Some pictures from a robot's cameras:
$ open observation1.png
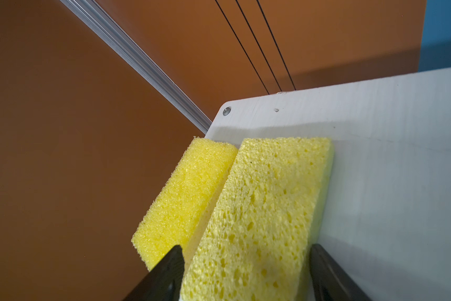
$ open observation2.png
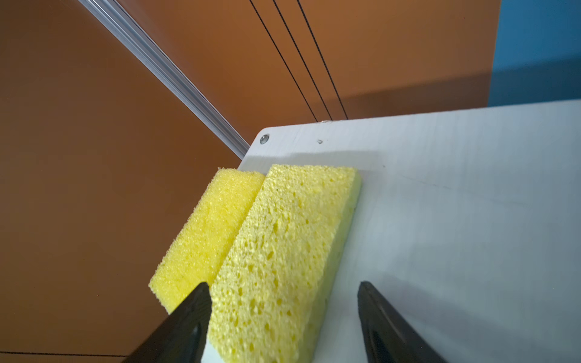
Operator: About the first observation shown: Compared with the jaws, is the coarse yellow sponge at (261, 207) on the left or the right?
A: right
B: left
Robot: A: right
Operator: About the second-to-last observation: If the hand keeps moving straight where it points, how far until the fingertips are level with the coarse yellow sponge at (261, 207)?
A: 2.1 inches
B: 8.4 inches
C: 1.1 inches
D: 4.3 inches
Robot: C: 1.1 inches
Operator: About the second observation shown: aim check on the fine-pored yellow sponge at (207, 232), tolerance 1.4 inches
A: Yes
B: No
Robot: B: No
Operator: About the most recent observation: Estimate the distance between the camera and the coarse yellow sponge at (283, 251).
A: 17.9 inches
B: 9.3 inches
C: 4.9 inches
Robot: C: 4.9 inches
